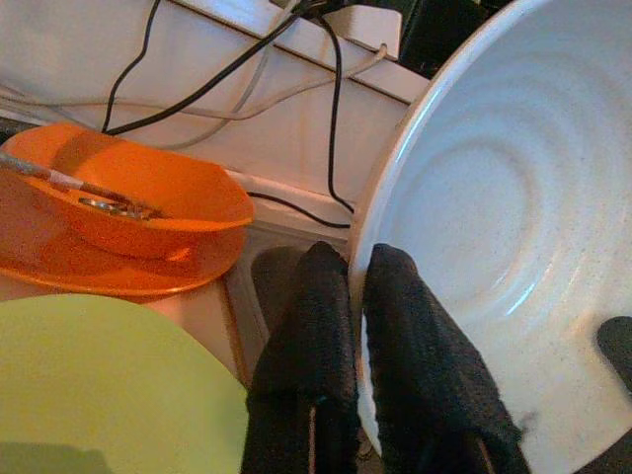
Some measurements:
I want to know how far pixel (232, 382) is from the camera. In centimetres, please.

23.0 cm or so.

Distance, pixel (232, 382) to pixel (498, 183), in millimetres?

About 178 mm apart.

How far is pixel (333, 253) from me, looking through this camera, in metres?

0.085 m or so.

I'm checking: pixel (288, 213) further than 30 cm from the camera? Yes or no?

yes

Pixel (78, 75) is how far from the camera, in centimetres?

Close to 41.5 cm.

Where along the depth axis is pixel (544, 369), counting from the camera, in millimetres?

I'd say 164 mm.

